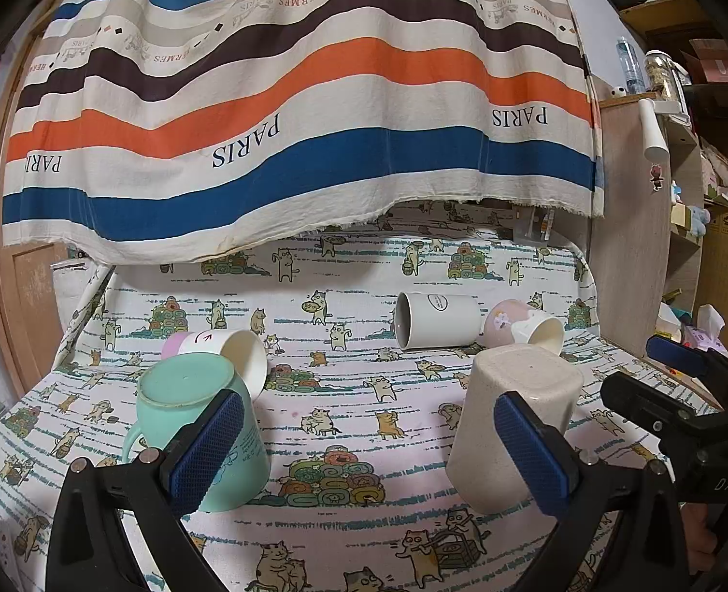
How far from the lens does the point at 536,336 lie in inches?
13.99

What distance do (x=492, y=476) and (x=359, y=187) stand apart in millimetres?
313

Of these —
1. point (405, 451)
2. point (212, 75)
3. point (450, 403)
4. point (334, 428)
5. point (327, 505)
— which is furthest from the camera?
point (212, 75)

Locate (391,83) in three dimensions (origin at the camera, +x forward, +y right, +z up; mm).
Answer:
(337, 38, 297)

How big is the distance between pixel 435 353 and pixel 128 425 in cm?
39.9

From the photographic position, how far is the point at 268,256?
0.429m

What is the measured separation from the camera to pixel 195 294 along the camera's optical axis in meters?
0.409

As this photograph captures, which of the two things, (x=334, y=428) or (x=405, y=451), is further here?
(x=334, y=428)

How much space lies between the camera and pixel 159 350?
0.379 metres

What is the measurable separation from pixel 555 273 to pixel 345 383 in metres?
0.463

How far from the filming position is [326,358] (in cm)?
38.6

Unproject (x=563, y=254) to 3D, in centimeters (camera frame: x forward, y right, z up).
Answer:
(50.3, 40.5, 8.8)

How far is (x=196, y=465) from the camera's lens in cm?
6.8

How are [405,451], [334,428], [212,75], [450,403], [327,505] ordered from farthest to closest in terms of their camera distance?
[212,75] → [450,403] → [334,428] → [405,451] → [327,505]

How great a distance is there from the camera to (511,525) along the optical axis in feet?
0.451

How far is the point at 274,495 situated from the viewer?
171mm

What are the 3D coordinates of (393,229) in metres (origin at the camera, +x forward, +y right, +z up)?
(0.521, 0.053, 0.119)

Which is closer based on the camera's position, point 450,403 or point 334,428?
point 334,428

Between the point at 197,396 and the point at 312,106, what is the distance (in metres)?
0.330

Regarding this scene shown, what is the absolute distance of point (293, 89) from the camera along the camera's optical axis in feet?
1.023

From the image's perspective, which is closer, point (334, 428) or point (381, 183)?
point (334, 428)

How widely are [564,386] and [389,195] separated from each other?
0.315 metres

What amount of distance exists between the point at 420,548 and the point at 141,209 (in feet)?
1.601
